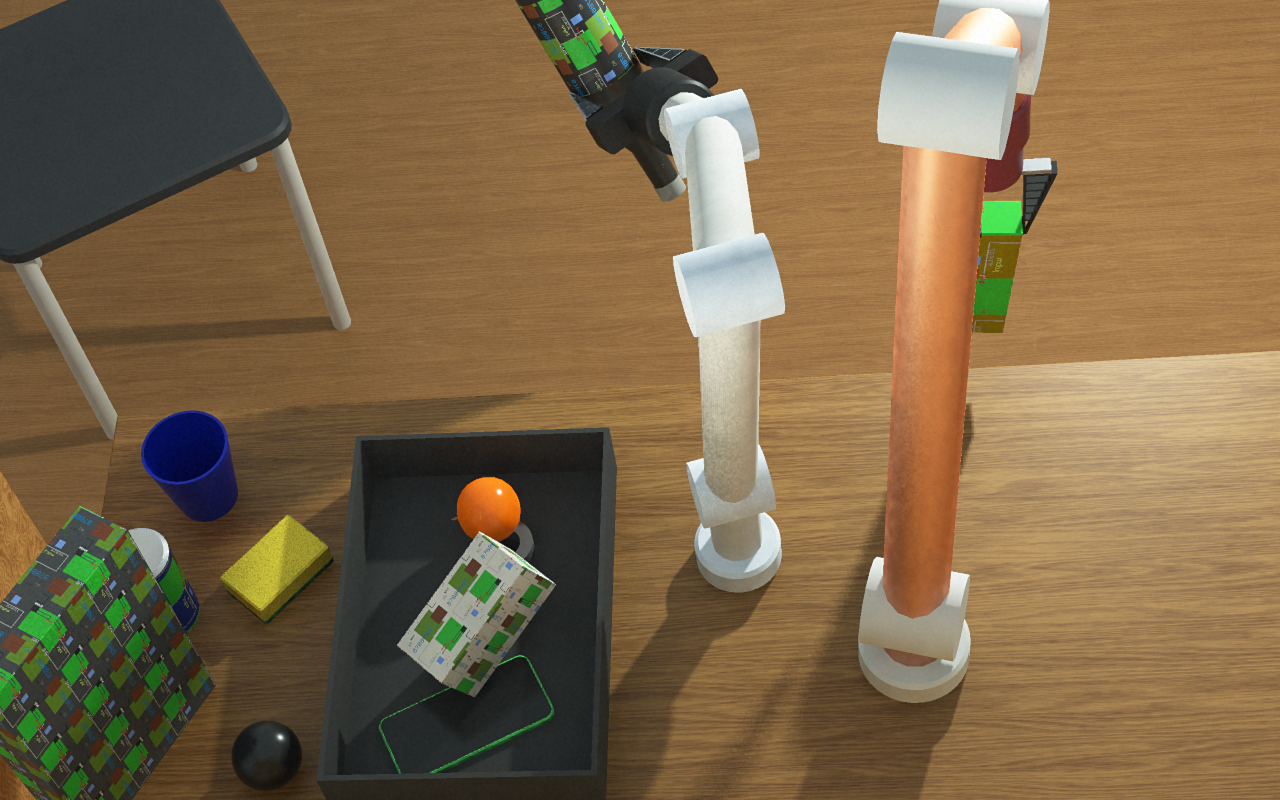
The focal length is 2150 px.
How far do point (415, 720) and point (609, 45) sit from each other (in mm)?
694

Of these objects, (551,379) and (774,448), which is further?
(551,379)

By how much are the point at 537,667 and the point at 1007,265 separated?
60.4cm

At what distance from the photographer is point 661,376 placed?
3.22 metres

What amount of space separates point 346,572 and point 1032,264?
1.50m

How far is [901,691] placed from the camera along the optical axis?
2.03 metres

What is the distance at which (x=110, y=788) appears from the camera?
2028mm

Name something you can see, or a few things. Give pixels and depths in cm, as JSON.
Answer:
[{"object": "sponge", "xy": [277, 569], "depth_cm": 216.9}]

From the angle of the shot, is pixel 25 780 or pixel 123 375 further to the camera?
pixel 123 375

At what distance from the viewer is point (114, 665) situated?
195.2cm

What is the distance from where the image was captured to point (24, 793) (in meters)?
2.46

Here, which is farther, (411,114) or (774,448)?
(411,114)

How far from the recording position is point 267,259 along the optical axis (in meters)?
3.42

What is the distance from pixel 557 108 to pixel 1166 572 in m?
1.71

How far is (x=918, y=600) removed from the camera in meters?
1.95

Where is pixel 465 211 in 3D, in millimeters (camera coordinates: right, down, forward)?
(-278, -301, 3436)

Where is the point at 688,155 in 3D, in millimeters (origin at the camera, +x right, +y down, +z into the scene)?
(42, -211, 1860)

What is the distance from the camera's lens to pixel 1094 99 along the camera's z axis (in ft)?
11.29
